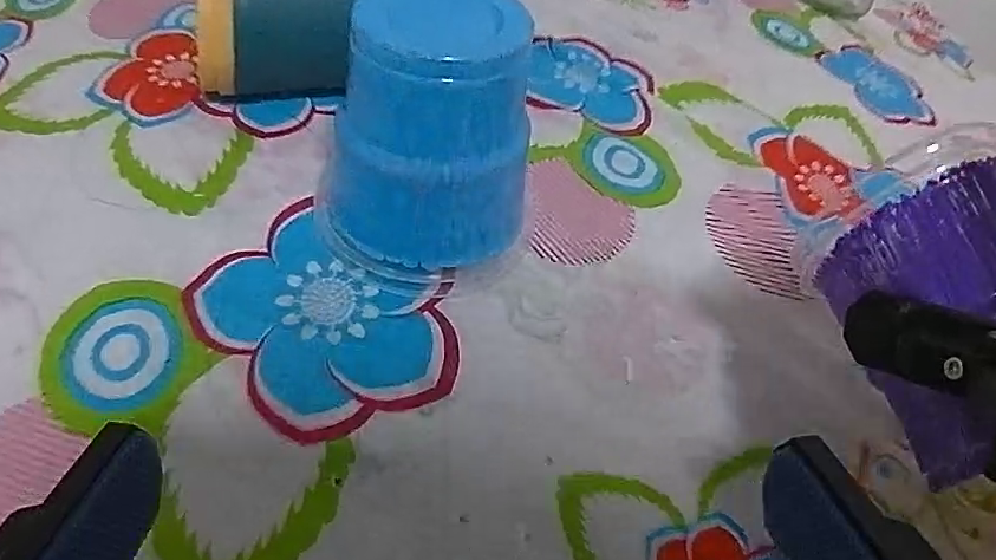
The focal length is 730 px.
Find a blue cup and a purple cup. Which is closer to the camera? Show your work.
Blue cup: pixel (427, 183), depth ~ 21.1 cm
Purple cup: pixel (958, 242), depth ~ 15.0 cm
Compare the depths: 15.0 < 21.1
Closer: purple cup
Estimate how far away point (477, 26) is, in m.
0.20
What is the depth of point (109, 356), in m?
0.20
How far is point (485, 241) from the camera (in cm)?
23.2
